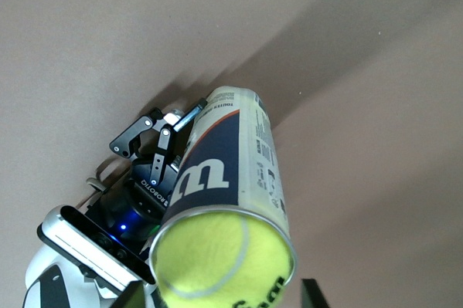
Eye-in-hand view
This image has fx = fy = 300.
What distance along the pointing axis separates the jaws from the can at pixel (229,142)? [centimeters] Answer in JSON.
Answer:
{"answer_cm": 4.6}
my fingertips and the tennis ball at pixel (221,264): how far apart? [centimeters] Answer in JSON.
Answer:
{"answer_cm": 2.6}
